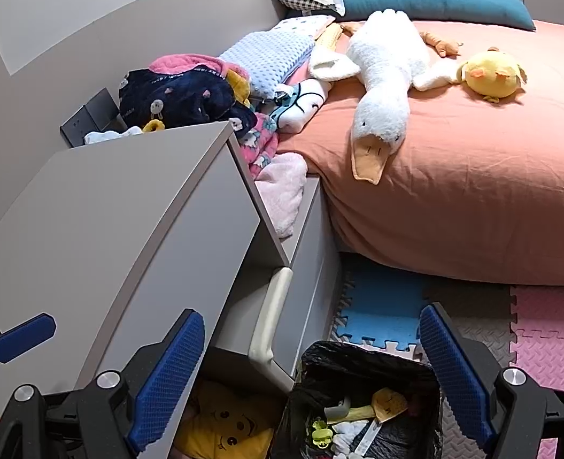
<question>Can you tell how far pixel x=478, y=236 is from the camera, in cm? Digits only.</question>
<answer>73.5</answer>
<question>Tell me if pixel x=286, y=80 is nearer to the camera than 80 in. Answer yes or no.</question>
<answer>yes</answer>
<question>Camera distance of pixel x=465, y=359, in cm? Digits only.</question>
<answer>8.0</answer>
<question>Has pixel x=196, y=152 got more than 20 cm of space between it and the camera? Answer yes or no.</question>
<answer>yes</answer>
